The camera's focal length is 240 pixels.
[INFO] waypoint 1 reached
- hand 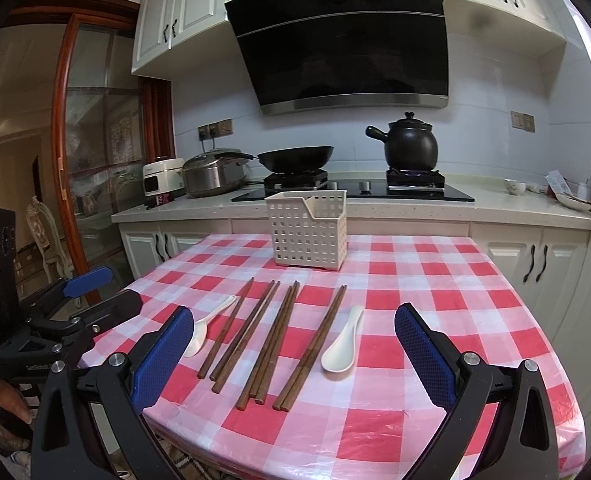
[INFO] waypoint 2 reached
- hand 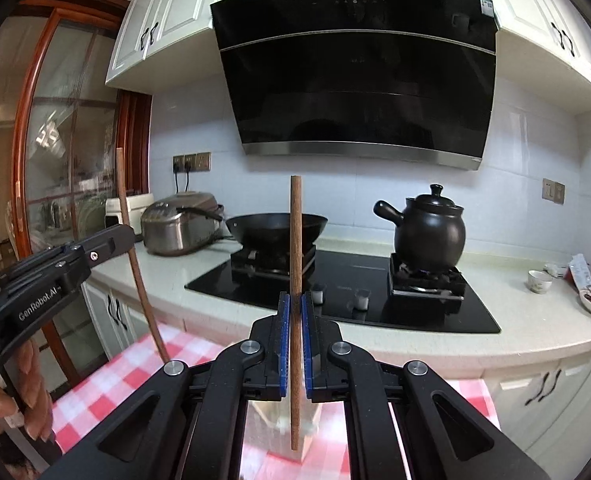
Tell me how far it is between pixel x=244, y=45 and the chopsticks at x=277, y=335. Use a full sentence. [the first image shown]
The estimated distance from the chopsticks at x=277, y=335 to pixel x=244, y=45 is 44.8 inches.

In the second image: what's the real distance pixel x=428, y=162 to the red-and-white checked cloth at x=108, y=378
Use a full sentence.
distance from pixel x=428, y=162 to the red-and-white checked cloth at x=108, y=378 is roughly 46.4 inches

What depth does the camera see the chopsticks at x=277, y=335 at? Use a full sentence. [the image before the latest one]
The depth of the chopsticks at x=277, y=335 is 12.0 inches.

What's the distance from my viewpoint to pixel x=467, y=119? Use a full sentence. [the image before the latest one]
The range from the camera to pixel x=467, y=119 is 34.2 inches.

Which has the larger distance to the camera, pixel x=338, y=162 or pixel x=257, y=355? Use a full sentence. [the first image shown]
Between pixel x=257, y=355 and pixel x=338, y=162, the one that lies farther from the camera is pixel x=338, y=162.

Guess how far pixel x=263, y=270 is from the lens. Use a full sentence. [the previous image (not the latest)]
The depth of pixel x=263, y=270 is 20.0 inches.

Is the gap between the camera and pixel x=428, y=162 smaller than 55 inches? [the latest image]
Yes

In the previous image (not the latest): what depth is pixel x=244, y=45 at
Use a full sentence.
Relative to the camera, pixel x=244, y=45 sits at a depth of 32.1 inches.

